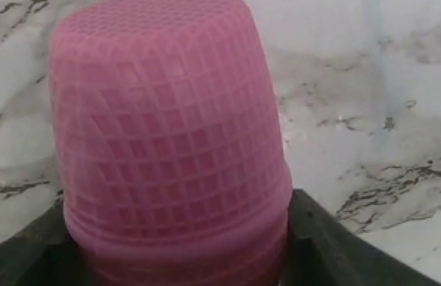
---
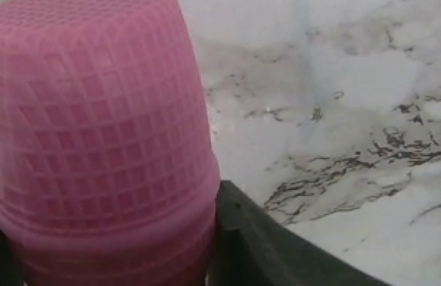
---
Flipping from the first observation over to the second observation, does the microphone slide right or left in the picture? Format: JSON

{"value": "left"}

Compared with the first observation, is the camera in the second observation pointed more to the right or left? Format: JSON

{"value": "right"}

